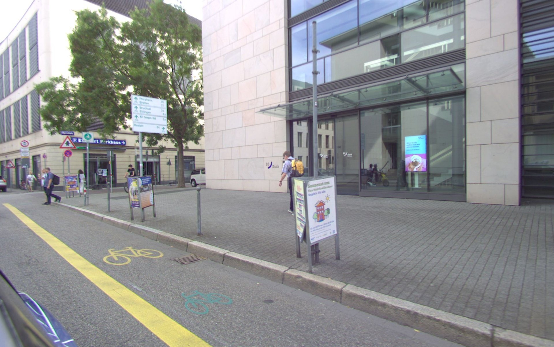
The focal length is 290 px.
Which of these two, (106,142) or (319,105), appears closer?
(319,105)

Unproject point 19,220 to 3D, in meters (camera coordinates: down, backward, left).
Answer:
(1.56, -9.69, 8.54)

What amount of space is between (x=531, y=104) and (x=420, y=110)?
60.2 ft

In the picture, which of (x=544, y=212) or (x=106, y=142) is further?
(x=106, y=142)

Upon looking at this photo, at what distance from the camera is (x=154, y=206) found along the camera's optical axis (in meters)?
8.67

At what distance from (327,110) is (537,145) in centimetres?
680

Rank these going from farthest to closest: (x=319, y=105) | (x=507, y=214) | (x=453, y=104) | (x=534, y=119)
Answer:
(x=453, y=104)
(x=534, y=119)
(x=507, y=214)
(x=319, y=105)

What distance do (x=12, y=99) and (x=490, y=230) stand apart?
4635 centimetres

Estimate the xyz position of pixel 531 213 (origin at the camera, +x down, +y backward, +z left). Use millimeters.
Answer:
(938, -6813, -6135)

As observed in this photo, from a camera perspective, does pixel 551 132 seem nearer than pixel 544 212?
No

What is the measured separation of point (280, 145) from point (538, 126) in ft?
30.0

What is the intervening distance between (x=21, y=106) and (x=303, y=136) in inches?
1387

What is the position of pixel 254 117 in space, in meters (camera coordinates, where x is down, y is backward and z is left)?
(-2.77, -14.95, 0.96)

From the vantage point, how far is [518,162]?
7.85 metres

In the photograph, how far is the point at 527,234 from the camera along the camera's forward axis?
5.13 meters

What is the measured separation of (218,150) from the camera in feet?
56.1

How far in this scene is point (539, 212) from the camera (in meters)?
6.87

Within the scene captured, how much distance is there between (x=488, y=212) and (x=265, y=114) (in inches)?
396

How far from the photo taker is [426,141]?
83.5ft

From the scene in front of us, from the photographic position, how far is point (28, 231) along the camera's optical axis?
305 inches

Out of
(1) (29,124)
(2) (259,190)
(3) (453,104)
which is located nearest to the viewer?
(2) (259,190)

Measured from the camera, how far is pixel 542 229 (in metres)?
5.37

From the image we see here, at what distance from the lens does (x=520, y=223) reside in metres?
5.94
